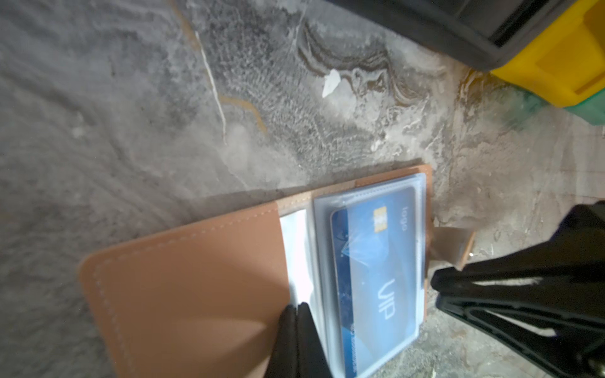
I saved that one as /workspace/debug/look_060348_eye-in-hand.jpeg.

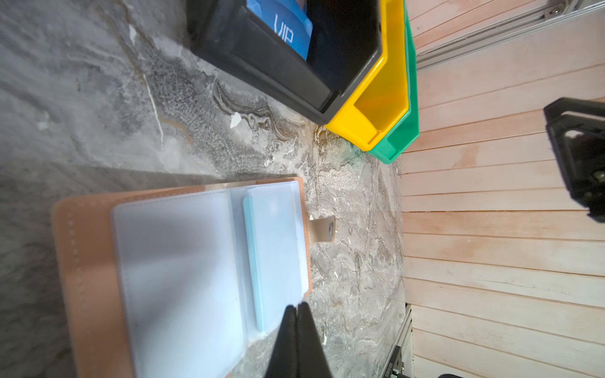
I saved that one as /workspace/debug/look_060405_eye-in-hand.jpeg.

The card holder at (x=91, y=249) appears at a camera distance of 7.3 cm.
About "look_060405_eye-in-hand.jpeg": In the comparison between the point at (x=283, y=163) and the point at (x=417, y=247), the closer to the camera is the point at (x=283, y=163).
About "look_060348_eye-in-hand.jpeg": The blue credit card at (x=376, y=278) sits 11.1 cm from the camera.
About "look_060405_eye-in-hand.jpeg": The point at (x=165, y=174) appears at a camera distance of 10.9 cm.
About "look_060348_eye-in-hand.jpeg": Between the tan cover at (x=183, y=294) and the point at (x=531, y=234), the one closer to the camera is the tan cover at (x=183, y=294).
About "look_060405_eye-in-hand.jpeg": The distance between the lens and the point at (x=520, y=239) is 55.2 cm.
